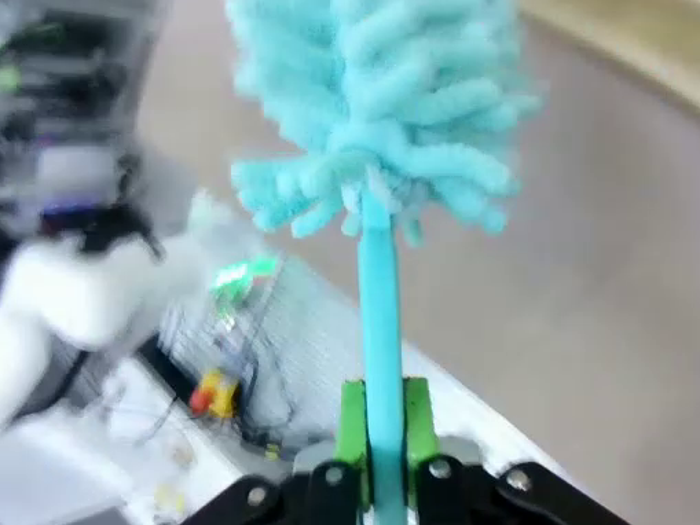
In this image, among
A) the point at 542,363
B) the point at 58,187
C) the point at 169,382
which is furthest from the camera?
the point at 58,187

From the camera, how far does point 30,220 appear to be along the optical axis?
1934mm

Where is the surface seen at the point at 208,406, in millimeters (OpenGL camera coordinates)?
(-281, -287, -942)

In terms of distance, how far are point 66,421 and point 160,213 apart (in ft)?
4.481

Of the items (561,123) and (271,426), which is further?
(271,426)

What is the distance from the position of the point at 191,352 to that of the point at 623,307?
86.5 centimetres

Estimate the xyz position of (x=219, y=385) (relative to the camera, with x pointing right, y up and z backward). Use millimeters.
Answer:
(-258, -244, -948)

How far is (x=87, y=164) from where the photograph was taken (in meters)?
1.973

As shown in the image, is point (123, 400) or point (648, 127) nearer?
point (648, 127)

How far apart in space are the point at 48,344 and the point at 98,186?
167.2cm

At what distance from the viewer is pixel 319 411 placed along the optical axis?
2.835 feet

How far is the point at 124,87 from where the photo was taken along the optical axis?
6.523 feet

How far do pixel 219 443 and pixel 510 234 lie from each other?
0.738 m

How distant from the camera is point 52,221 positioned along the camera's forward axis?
1.857 metres

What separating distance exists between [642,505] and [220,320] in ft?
2.452

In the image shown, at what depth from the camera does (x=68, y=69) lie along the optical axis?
1.912m

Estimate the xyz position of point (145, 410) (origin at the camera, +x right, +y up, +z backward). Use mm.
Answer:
(-440, -319, -984)

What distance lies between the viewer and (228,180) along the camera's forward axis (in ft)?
2.306

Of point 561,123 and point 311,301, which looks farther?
point 311,301

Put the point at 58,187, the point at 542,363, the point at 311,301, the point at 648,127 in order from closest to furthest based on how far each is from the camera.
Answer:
the point at 648,127 → the point at 542,363 → the point at 311,301 → the point at 58,187

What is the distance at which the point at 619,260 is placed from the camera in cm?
44.2

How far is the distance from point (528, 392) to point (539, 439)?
0.059 m

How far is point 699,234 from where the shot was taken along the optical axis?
0.394 metres
